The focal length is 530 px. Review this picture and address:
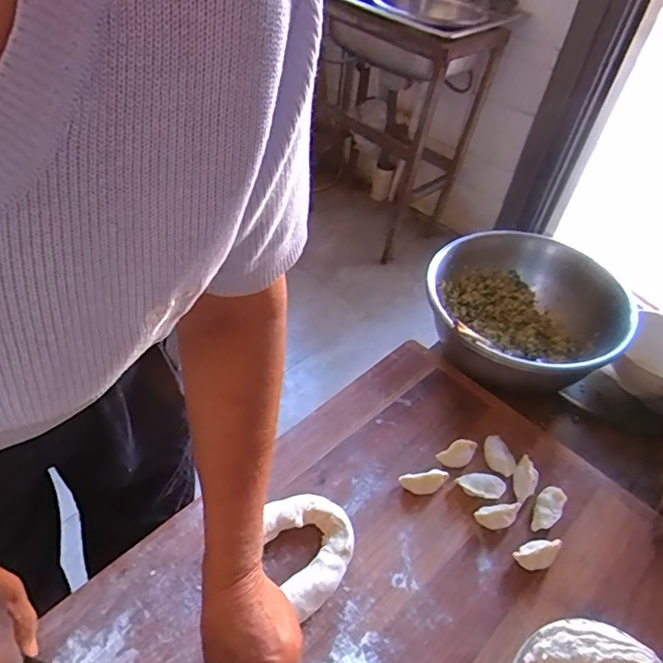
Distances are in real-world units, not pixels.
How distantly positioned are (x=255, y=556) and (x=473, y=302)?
0.554m

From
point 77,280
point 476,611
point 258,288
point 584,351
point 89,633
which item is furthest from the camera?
point 584,351

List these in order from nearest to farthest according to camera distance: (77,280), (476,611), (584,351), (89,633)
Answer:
1. (77,280)
2. (89,633)
3. (476,611)
4. (584,351)

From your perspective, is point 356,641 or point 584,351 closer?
point 356,641

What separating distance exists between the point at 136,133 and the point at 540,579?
21.28 inches

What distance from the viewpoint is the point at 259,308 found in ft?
1.175

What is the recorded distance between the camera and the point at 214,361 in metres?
0.367

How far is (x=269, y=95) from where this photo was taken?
21.5cm

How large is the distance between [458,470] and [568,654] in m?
0.210

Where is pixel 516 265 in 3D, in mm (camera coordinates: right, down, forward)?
(295, -105, 837)

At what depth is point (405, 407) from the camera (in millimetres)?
665

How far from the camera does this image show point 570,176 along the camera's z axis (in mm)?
1628

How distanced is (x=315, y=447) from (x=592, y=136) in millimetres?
1373

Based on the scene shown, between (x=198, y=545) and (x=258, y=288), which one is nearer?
(x=258, y=288)

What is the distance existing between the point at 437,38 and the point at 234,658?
5.284 ft

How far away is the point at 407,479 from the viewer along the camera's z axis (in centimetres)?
57.8

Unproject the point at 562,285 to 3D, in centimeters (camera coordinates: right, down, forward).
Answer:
(33.7, -6.7, 77.0)

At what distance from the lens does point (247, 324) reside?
36.0 cm

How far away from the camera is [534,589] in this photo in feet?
1.716

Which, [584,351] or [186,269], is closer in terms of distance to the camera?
[186,269]

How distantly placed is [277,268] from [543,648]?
1.208 ft

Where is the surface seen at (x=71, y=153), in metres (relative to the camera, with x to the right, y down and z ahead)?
(-0.096, -0.066, 0.194)

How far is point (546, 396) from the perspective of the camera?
2.313ft
